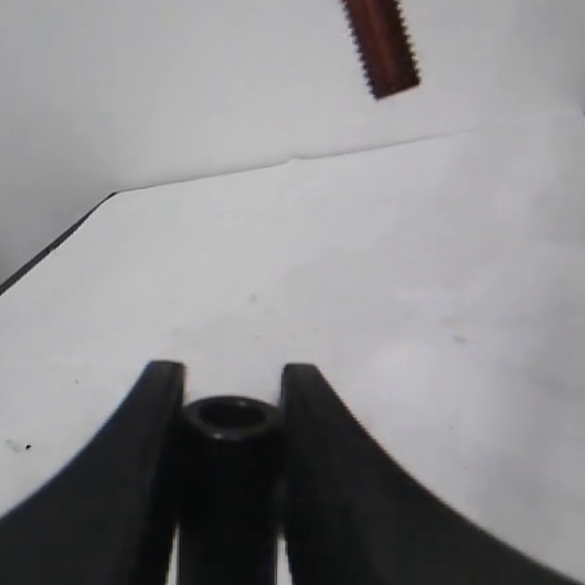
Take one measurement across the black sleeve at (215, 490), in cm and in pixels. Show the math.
Actual size ≈ 1.5 cm
Edges: (181, 489), (278, 492)
Size in pixels = sqrt((278 - 181)^2 + (492 - 489)^2) = 97 px
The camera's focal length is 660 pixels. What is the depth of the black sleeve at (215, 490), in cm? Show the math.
Depth = focal length * actual size / size in pixels = 660 * 1.5 / 97 = 10.2 cm
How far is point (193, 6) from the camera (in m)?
0.76
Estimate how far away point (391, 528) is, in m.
0.07
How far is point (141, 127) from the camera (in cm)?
88.8
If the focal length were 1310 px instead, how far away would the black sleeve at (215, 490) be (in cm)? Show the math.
Depth = focal length * actual size / size in pixels = 1310 * 1.5 / 97 = 20.3 cm
